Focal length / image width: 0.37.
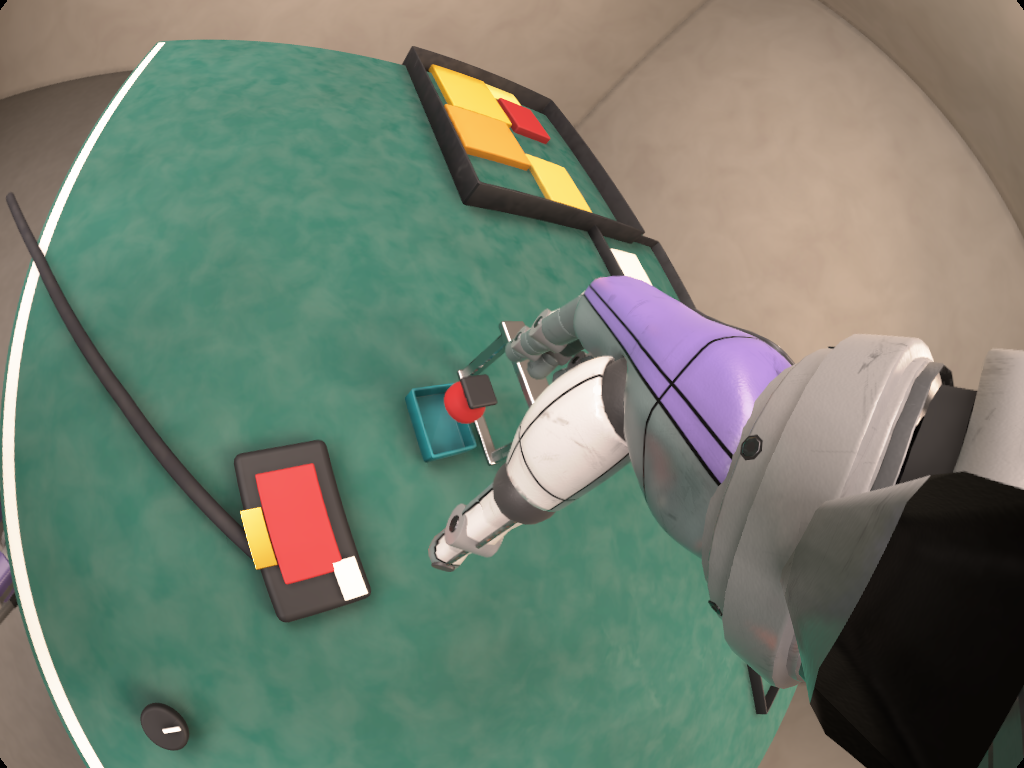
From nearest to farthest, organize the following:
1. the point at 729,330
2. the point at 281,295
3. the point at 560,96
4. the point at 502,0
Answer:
1. the point at 729,330
2. the point at 281,295
3. the point at 502,0
4. the point at 560,96

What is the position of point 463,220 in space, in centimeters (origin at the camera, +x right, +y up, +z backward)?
(-7.9, 26.5, -57.8)

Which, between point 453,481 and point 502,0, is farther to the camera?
point 502,0

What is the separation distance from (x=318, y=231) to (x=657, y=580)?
2.249 ft

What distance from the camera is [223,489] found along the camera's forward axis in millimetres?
259

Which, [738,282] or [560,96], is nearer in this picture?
[738,282]

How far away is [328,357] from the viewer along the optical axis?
368 millimetres

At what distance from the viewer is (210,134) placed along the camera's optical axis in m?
0.357

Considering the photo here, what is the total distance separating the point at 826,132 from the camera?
1.427 metres

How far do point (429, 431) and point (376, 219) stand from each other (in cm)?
30.8

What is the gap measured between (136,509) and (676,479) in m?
0.386

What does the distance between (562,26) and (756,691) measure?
349.5cm

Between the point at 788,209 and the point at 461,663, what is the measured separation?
269.5 cm

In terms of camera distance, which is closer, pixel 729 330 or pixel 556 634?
pixel 729 330

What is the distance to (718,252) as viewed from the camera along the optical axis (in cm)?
222.8

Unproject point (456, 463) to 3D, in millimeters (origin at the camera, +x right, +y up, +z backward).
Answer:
(-60, -86, -405)

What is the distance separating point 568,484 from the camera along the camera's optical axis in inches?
3.84

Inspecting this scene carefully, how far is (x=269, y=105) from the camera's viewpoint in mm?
439

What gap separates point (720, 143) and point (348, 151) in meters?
2.634

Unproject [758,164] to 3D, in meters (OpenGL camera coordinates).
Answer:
(1.622, 1.444, -1.856)

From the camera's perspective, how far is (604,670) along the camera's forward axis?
388 millimetres

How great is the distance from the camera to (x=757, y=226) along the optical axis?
6.482 ft

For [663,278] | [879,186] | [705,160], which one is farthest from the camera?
[705,160]
